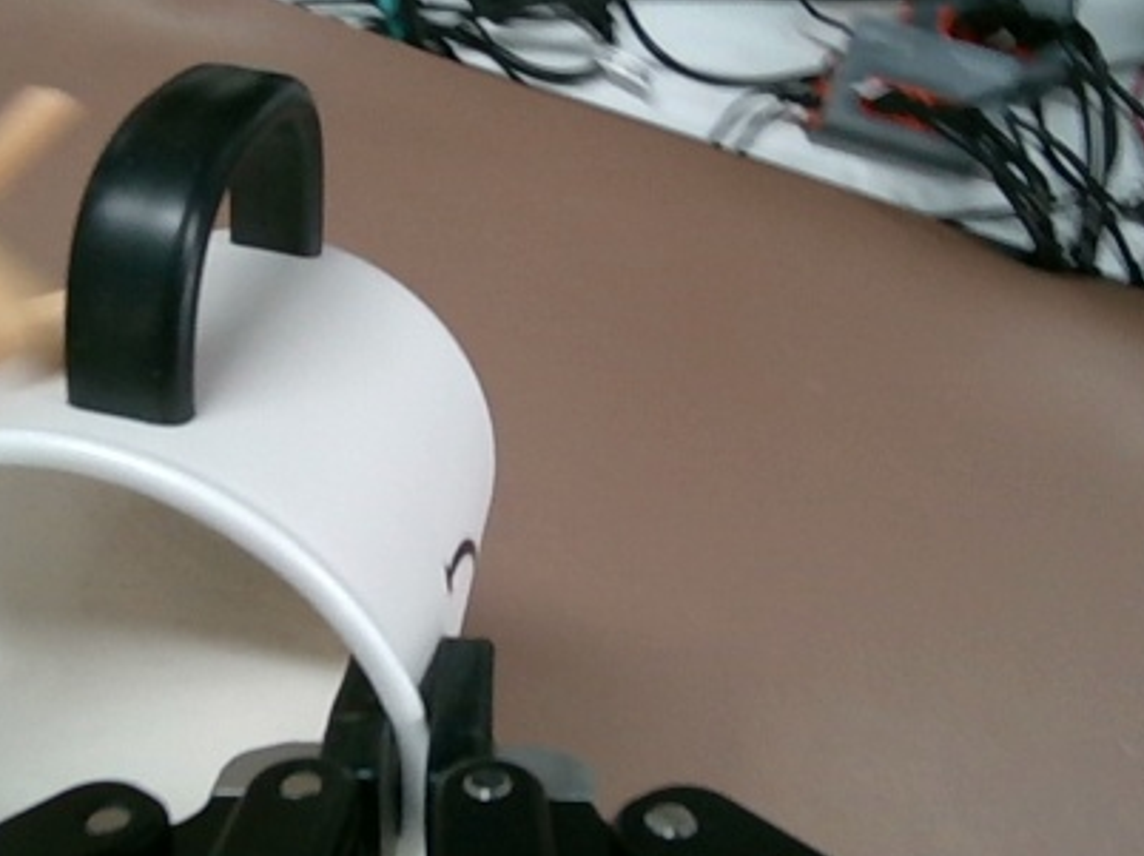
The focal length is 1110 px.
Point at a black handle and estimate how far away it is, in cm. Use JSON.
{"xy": [226, 129], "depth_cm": 13.7}
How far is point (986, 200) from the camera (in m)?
0.60
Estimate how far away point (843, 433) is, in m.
0.53
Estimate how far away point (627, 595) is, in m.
0.48
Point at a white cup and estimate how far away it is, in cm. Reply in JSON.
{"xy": [46, 595], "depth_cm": 19.3}
